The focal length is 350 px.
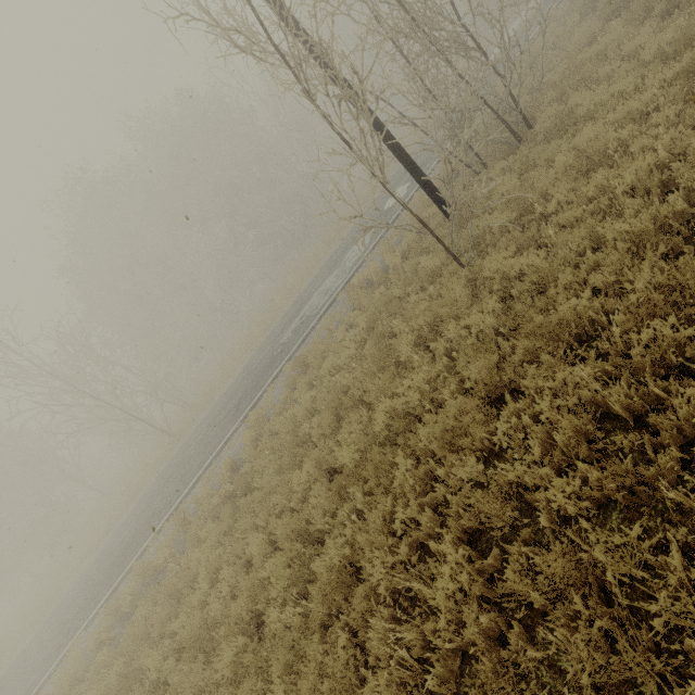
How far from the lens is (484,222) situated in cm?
763

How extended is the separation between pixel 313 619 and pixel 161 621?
16.4 feet

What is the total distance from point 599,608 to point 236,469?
10.1 m

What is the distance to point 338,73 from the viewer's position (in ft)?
17.7

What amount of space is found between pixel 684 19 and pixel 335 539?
494 inches

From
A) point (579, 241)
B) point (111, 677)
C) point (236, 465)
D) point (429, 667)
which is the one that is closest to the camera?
point (429, 667)

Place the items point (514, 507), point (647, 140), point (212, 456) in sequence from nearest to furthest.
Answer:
point (514, 507), point (647, 140), point (212, 456)

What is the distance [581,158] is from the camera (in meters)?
6.60

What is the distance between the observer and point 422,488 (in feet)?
16.4

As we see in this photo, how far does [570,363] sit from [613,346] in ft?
1.63

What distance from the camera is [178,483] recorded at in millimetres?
14242

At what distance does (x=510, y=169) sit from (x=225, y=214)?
85.9ft

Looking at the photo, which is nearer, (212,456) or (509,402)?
(509,402)

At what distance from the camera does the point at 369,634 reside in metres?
3.92

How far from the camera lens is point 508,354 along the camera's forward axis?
16.7 ft

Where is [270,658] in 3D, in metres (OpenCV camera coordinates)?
(-1.09, 4.43, 4.95)

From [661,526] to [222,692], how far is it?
6.23 m

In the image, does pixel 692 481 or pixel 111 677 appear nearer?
pixel 692 481

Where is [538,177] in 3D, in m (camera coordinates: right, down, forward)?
(4.14, -3.69, 7.55)

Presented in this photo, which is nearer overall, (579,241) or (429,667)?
(429,667)

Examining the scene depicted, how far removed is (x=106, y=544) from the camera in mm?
17359

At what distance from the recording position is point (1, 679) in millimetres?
16312

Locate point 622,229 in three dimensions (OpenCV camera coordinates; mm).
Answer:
(3599, -1540, 4543)
